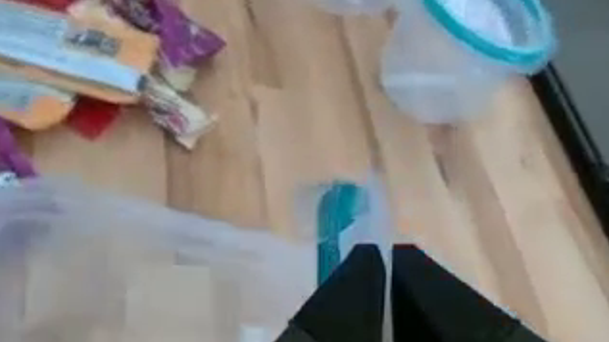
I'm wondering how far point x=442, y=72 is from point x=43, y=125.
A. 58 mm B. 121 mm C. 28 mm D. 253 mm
D. 253 mm

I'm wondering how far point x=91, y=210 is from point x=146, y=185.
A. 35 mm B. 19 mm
A. 35 mm

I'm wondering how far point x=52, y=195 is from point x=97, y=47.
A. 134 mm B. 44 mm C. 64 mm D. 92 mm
D. 92 mm

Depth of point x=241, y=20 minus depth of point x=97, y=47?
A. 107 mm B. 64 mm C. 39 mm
A. 107 mm

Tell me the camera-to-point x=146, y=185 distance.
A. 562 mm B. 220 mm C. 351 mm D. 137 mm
C. 351 mm

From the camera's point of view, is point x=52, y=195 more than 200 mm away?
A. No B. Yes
B. Yes

